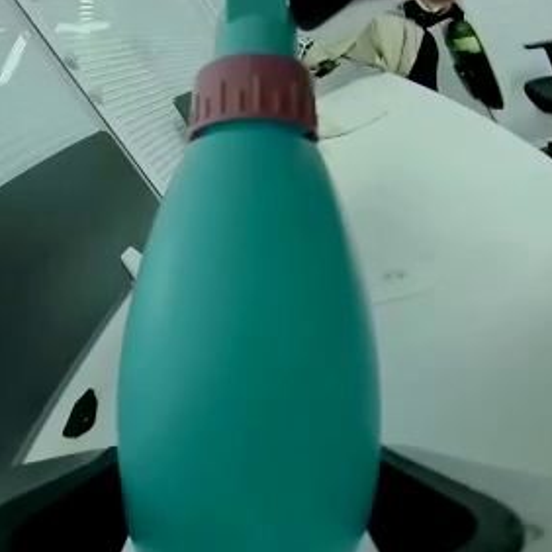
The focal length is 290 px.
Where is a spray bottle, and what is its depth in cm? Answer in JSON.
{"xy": [249, 374], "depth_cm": 6.2}
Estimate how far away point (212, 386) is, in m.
0.06
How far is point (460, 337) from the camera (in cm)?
14.4
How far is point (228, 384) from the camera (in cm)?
6.2
